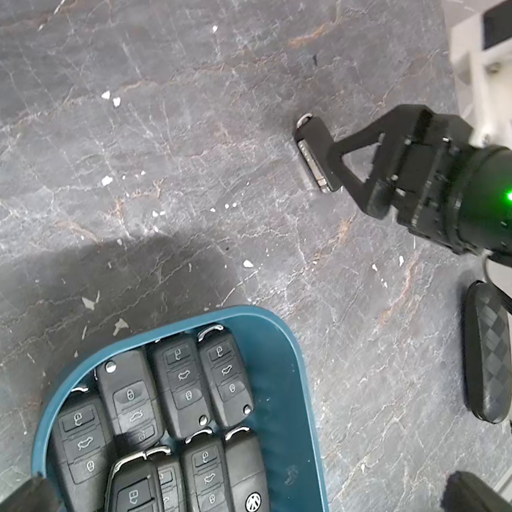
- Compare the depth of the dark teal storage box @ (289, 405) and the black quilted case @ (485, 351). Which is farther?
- The more distant is the black quilted case.
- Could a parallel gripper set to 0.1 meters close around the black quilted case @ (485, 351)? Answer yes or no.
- yes
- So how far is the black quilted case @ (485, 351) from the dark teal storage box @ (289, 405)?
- About 32.9 centimeters, straight-line.
